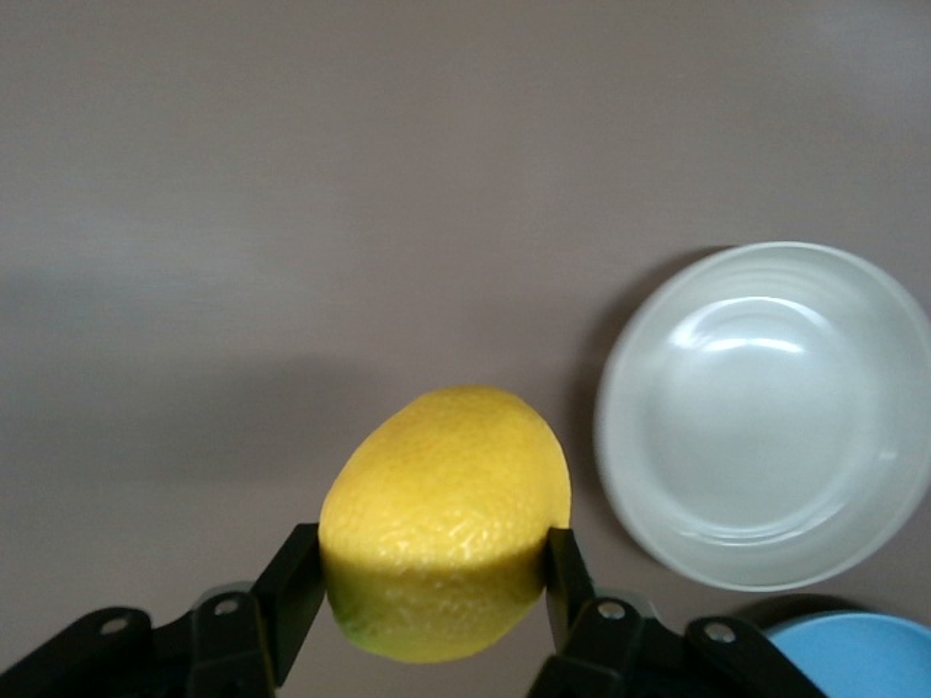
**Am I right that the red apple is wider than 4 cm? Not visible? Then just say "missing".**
missing

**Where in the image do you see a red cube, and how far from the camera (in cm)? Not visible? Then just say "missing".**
missing

